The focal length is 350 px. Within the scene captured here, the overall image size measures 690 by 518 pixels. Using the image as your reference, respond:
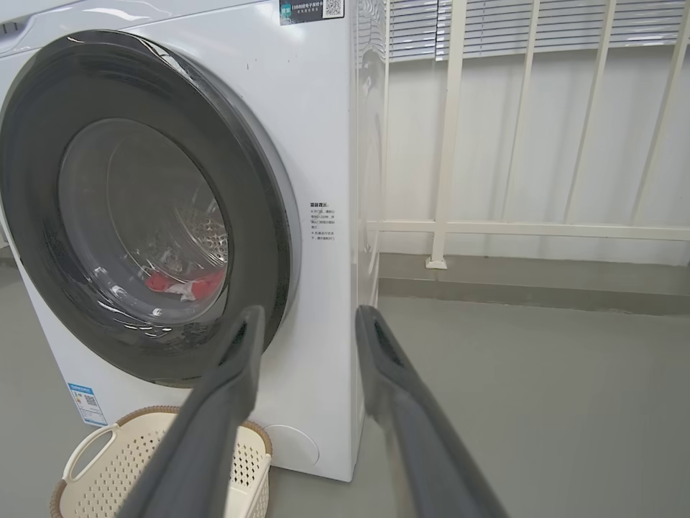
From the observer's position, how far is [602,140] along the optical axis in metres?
1.306

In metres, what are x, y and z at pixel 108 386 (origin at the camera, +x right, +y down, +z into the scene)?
(-0.470, 0.253, 0.627)

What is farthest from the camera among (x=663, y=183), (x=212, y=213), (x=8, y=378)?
(x=663, y=183)

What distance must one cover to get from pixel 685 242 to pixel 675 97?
0.532 metres

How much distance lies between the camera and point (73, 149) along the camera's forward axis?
1.547ft

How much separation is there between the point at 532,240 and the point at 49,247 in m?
1.571

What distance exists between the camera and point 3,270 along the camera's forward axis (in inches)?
68.53

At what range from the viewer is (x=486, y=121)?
4.518 ft

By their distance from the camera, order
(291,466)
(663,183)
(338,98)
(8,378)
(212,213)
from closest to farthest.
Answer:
(338,98) < (212,213) < (291,466) < (8,378) < (663,183)

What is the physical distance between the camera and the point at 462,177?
1.450 meters

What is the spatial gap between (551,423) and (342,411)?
1.705 ft

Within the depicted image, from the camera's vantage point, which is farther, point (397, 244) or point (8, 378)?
point (397, 244)

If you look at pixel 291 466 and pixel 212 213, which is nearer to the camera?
pixel 212 213

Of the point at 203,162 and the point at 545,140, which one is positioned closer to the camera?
the point at 203,162

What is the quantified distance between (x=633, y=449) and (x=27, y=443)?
1278 mm

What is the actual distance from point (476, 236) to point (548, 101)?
1.699 ft

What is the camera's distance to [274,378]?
53.8cm

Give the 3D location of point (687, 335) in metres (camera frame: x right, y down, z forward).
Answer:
(1.001, 0.225, 1.108)

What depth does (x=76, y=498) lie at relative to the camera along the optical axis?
17.78 inches

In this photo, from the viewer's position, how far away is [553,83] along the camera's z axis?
4.265 ft

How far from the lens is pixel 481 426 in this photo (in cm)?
76.7

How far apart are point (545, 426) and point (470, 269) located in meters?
0.720

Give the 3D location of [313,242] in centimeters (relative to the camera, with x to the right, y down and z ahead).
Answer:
(-4.2, -2.0, 45.0)
